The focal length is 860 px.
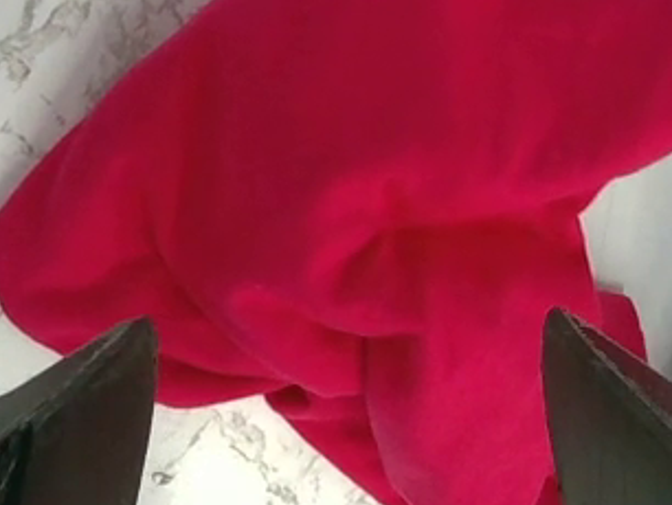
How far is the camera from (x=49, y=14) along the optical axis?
0.20 meters

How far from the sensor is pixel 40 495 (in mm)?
95

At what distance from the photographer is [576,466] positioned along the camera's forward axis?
12.6cm

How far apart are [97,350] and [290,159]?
8.9cm

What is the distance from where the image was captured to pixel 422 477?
253mm

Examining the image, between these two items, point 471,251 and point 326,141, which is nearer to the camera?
point 326,141

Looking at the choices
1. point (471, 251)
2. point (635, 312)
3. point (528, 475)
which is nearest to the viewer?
point (471, 251)

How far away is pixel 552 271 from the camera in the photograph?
0.785 feet

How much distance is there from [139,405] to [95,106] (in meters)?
0.10

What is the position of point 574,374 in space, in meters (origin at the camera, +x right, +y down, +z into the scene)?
(0.035, 0.018, 0.127)

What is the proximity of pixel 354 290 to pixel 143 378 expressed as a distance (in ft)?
0.27

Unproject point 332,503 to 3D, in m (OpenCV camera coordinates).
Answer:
(-0.001, 0.092, 0.316)

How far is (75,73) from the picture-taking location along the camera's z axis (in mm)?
214

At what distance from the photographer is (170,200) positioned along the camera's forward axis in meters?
0.21

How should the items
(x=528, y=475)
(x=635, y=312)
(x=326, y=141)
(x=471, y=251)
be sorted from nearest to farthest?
(x=326, y=141) → (x=471, y=251) → (x=528, y=475) → (x=635, y=312)

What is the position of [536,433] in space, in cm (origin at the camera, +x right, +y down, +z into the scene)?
(6.0, 5.4, 25.8)

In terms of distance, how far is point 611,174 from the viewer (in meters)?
0.22

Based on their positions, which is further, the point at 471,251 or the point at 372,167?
the point at 471,251

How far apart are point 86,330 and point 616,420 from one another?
159 mm

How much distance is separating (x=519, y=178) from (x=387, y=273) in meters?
0.04

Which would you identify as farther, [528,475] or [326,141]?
[528,475]

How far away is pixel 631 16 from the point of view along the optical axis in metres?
0.22

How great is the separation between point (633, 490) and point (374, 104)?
123mm
